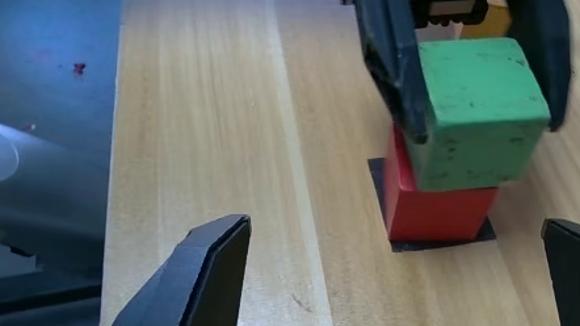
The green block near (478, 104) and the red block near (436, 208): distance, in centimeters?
around 5.0 centimeters

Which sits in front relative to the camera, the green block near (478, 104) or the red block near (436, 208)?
the green block

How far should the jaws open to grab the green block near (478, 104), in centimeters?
around 3.9 centimeters

